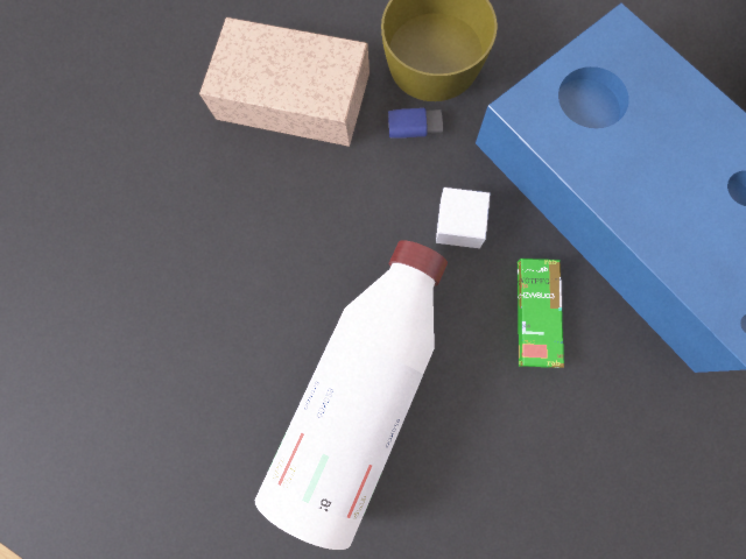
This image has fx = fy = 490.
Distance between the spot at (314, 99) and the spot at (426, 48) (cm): 8.9 cm
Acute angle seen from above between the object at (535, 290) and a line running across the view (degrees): 87 degrees
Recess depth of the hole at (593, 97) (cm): 1.1 cm
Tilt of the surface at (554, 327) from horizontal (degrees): 0 degrees
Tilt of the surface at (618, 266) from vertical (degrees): 0 degrees
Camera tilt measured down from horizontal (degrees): 77 degrees
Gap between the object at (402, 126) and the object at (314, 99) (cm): 2.0 cm
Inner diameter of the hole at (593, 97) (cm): 3.9 cm
